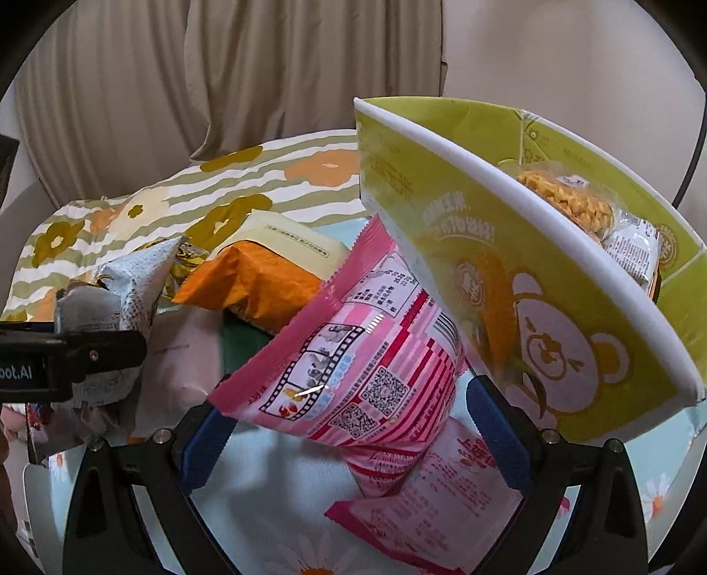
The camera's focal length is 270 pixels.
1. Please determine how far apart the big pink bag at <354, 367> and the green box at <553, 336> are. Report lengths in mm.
75
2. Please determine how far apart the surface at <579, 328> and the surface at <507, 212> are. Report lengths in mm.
48
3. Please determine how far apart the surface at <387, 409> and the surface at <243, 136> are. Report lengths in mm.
1293
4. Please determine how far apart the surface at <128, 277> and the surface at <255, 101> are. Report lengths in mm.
1206
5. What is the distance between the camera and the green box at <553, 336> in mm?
80
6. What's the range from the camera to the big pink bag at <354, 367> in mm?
91
